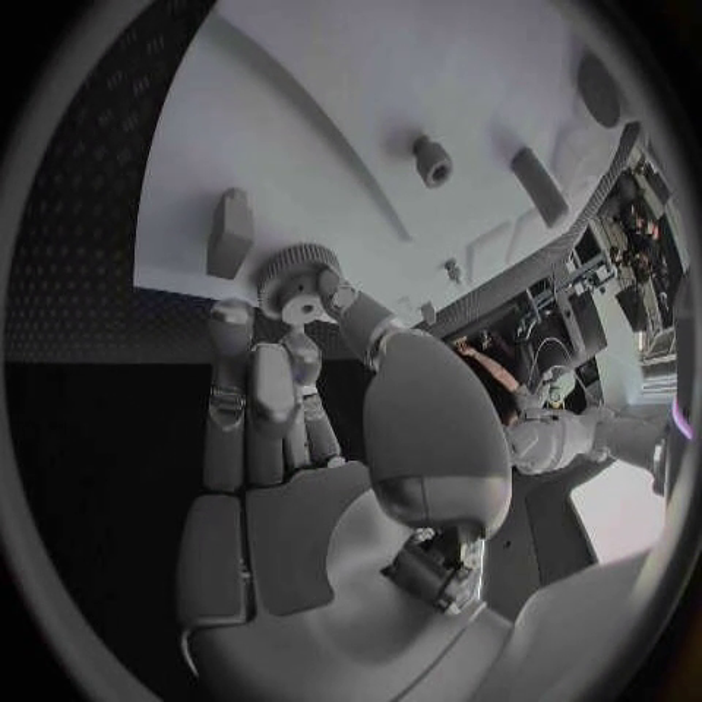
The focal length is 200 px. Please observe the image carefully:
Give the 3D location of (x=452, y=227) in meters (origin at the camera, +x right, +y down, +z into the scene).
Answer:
(0.087, -0.079, 0.133)

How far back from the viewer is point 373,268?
0.159m

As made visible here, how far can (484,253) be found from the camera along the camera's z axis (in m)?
0.176

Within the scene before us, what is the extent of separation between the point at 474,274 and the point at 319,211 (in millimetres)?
224

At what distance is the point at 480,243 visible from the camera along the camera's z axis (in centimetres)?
15.8

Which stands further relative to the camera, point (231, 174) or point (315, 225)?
point (315, 225)

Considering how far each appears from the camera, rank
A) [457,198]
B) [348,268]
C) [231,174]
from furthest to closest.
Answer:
[348,268], [457,198], [231,174]

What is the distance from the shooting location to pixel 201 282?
0.332 ft

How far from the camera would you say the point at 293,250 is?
108 millimetres

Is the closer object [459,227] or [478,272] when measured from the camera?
[459,227]

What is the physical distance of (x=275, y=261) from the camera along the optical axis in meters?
0.108

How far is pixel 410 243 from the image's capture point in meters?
0.142

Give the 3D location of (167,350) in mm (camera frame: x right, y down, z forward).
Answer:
(-168, 0, 142)

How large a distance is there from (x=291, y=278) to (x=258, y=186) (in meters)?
0.049

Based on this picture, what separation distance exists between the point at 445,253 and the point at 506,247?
10.6 centimetres

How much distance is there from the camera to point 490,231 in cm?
15.0

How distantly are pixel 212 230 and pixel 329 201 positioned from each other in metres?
0.058

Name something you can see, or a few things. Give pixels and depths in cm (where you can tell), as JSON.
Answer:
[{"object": "round peg", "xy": [432, 160], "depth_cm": 5.5}, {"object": "board", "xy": [366, 103]}, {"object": "grey block", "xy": [230, 236], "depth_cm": 5.7}, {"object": "small round gear", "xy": [300, 277], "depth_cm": 11.3}]
